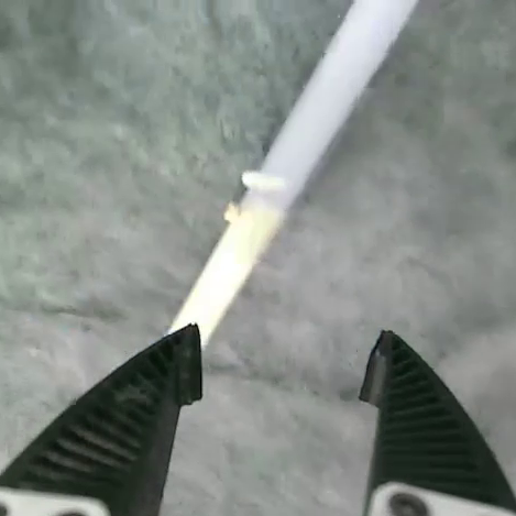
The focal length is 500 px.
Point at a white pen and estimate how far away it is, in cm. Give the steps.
Position in the image: (306, 144)
Endpoints: (268, 151), (309, 176)
Apparent size = sqrt((309 - 268)^2 + (176 - 151)^2) = 48 px
True size: about 1.4 cm
Distance from the camera = focal length * true size / apparent size = 500 * 1.4 / 48 = 14.6 cm
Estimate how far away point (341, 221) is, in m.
0.15
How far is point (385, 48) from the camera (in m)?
0.12
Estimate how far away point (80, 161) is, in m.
0.14
